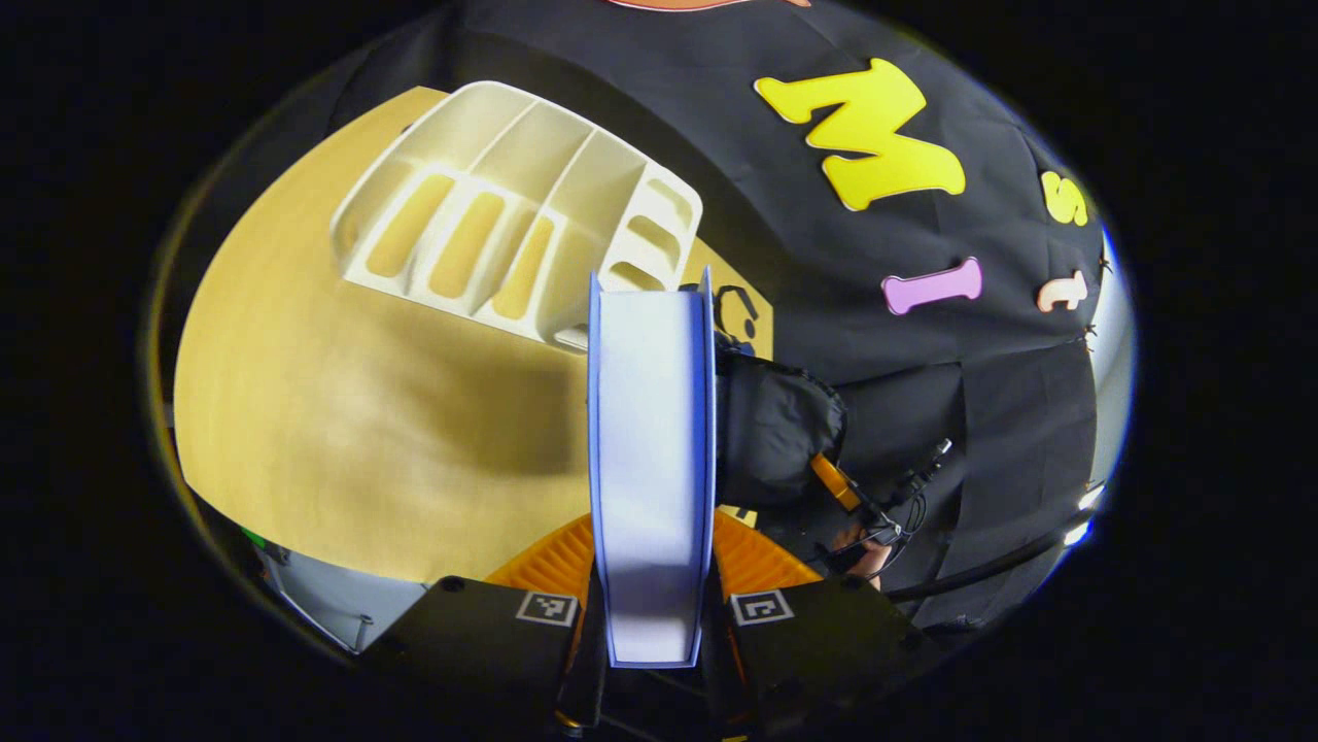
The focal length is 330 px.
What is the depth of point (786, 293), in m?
0.792
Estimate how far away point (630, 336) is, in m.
0.112
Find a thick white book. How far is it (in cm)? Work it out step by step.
Pixel: (652, 326)
Edge pixels: (591, 469), (714, 468)
Apparent span = √((714 − 591)² + (469 − 468)²) = 123 px
True span ≈ 4.2 cm
Distance = focal length × true span / apparent span = 330 × 4.2 / 123 = 11.3 cm
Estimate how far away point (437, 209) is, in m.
0.284
